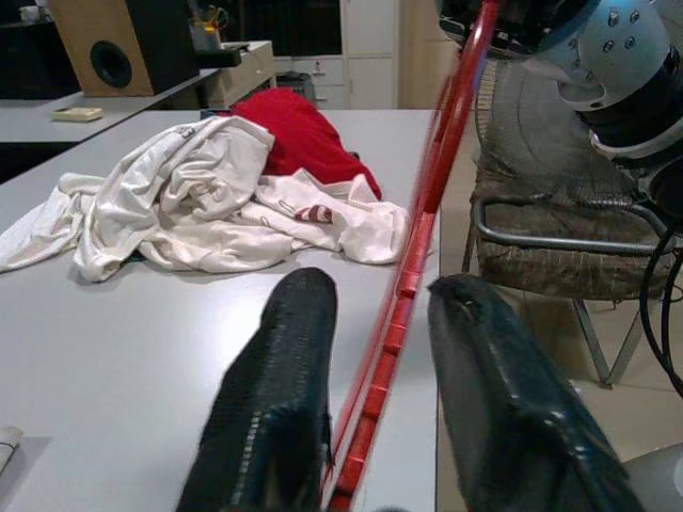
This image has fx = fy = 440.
is pixel (x=485, y=307) nearer to camera compared to pixel (x=49, y=354)
A. Yes
B. No
A. Yes
Depth of pixel (x=501, y=102) from the viewer?
A. 117.8 inches
B. 81.3 inches
C. 56.1 inches
D. 38.8 inches
D. 38.8 inches
Please determine how far apart pixel (x=49, y=354) and pixel (x=501, y=102) are.
A. 15.7 inches
B. 24.5 inches
C. 38.3 inches
C. 38.3 inches
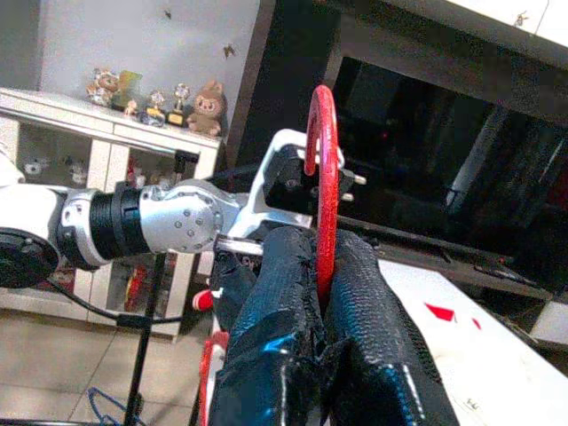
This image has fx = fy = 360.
is the hook @ (x=321, y=191) nearer to camera compared to pixel (x=108, y=100)
A. No
B. Yes
B. Yes
Depth of pixel (x=10, y=219) from the viewer?
A. 10.5 inches
B. 20.1 inches
A. 10.5 inches
Please determine how far apart the hook @ (x=321, y=191) and pixel (x=108, y=100) are.
A. 37.1 inches
B. 24.8 inches
C. 16.5 inches
D. 55.7 inches
D. 55.7 inches
